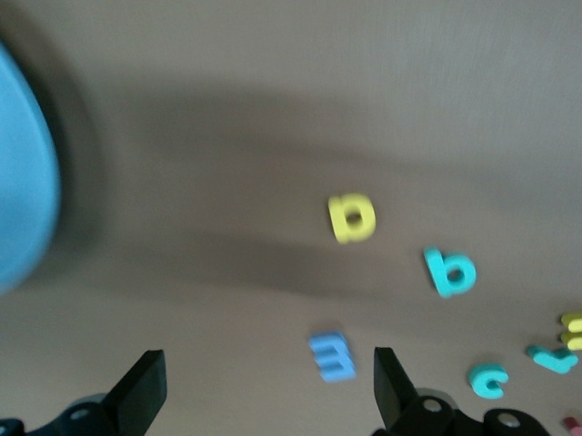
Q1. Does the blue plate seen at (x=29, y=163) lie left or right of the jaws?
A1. left

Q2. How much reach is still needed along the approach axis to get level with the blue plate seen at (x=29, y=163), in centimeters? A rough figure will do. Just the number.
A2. 5

